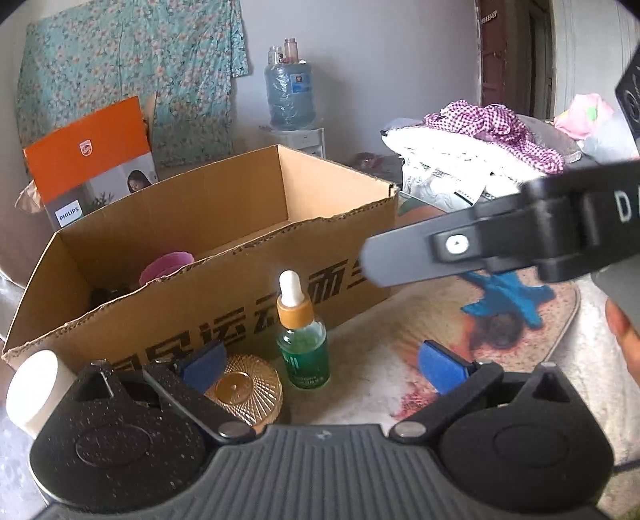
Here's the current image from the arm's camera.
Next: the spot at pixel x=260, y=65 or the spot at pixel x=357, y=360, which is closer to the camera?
the spot at pixel x=357, y=360
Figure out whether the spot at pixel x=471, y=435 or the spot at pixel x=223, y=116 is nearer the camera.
the spot at pixel x=471, y=435
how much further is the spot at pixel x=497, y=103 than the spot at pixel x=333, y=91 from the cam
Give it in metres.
0.32 meters
